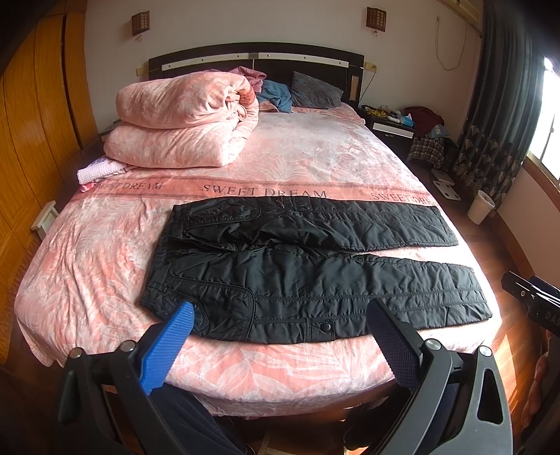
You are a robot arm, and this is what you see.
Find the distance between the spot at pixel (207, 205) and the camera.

Relative to the camera, the spot at pixel (207, 205) sits at a depth of 58.2 centimetres.

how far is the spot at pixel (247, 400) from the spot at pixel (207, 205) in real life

The actual distance between the spot at pixel (207, 205) and the spot at pixel (247, 400) is close to 49.6 centimetres.

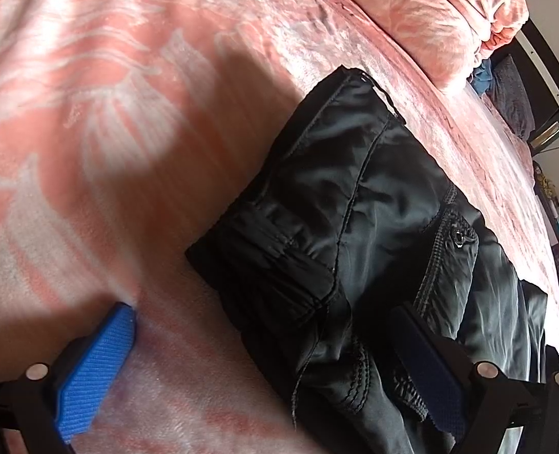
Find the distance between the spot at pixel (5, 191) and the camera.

Relative to the camera, the spot at pixel (5, 191) sits at a depth of 8.0 centimetres.

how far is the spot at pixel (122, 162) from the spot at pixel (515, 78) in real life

The actual distance between the spot at pixel (515, 78) and the spot at pixel (122, 162) is close to 189.2 centimetres.

